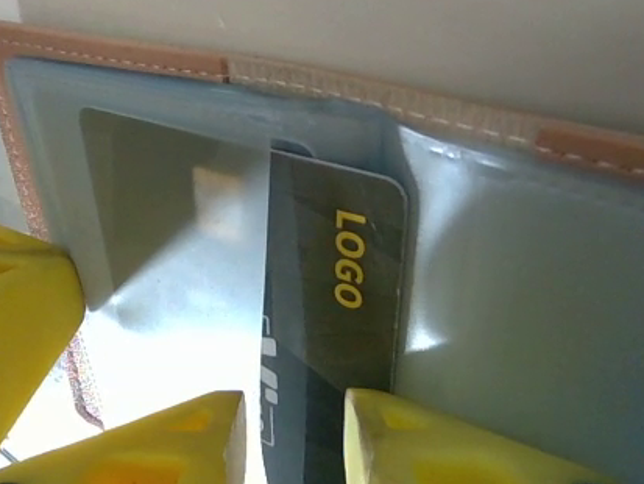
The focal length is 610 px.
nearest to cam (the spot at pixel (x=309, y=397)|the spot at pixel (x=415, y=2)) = The spot at pixel (x=415, y=2)
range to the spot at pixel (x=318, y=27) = 75 mm
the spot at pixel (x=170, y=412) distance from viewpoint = 82 mm
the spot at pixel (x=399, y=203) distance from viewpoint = 75 mm
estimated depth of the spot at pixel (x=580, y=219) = 66 mm
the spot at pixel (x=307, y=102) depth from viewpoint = 77 mm
